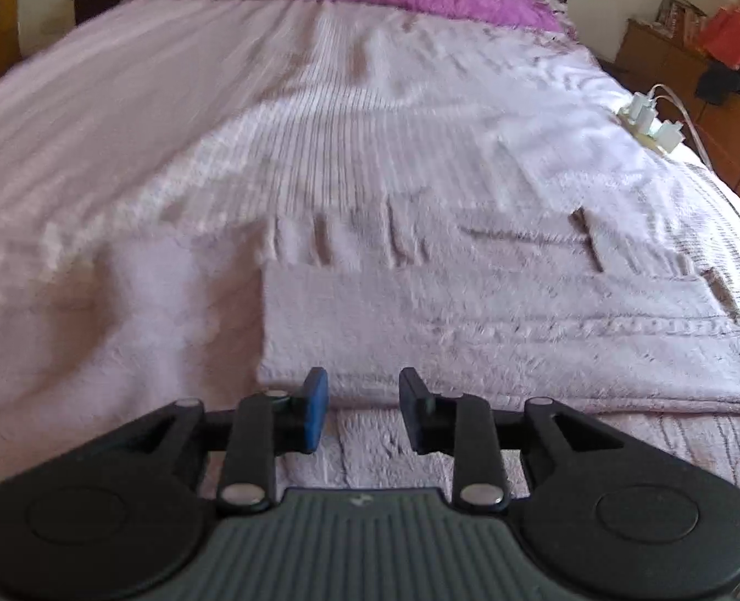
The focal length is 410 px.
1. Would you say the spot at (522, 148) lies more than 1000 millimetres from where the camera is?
no
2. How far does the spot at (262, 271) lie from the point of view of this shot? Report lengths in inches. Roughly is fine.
9 inches
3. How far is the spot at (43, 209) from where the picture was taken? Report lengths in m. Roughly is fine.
0.23 metres
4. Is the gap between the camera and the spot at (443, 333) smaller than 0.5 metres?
yes
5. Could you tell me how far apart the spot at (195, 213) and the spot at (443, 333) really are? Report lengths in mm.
179 millimetres
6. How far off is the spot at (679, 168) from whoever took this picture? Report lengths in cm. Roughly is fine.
65 centimetres
